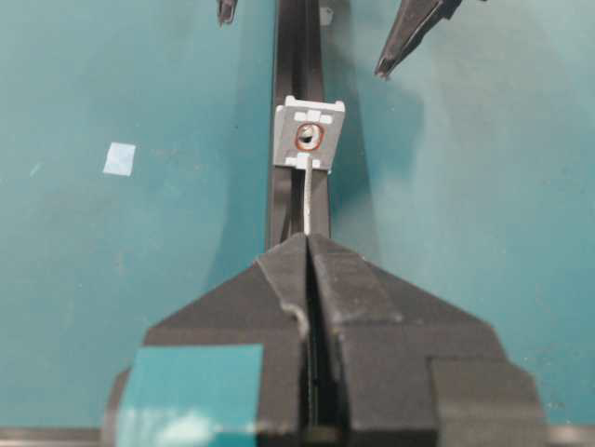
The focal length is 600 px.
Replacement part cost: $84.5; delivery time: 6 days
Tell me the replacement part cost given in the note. The replacement part cost is $84.5.
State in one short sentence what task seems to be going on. The gripper seems to be guiding a thin wire at a small plate with a hole.
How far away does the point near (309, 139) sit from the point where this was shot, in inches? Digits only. 7.8
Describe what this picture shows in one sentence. A dark gripper with a teal patch on one finger holds a thin pale wire near a small silver-grey plate with a reddish-ringed hole, above a blue-green surface.
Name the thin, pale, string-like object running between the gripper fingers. A wire or thin cable
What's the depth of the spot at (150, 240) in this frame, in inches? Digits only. 8.8
